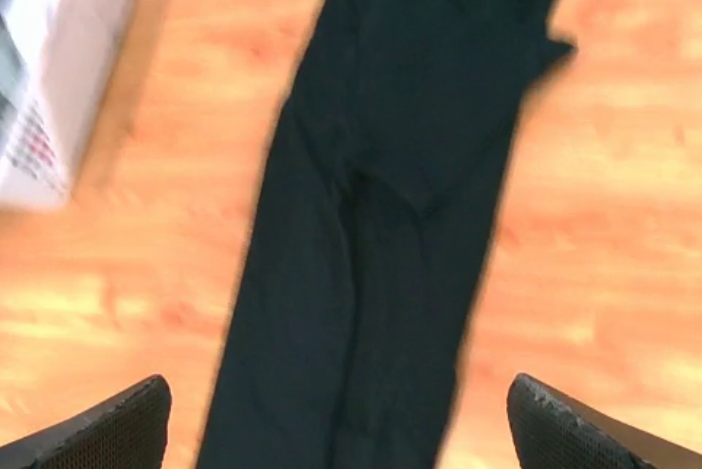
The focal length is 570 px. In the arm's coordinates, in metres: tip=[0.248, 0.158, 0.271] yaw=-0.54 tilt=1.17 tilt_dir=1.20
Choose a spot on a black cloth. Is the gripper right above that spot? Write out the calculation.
Black cloth: pixel (329, 415)
Going straight down, the gripper lands at: (484, 445)
Gap right in the image ≈ -0.112 m
Gap up in the image ≈ 0.024 m
Image right, in the arm's axes = (cos(yaw), sin(yaw)) = (cos(-0.54), sin(-0.54)) = (0.858, -0.514)
Image up, in the arm's axes = (-sin(yaw), cos(yaw)) = (0.514, 0.858)
Move = gap right × image right + gap up × image up = -0.112 × (0.858, -0.514) + 0.024 × (0.514, 0.858) = (-0.084, 0.078) m
Goal = tip + move = (0.248, 0.158) + (-0.084, 0.078) = (0.164, 0.236) m
Distance to move = √((-0.084)² + 0.078²) = 0.115 m
Lined up (within 0.02 m)? 0.115 ≥ 0.02, so no
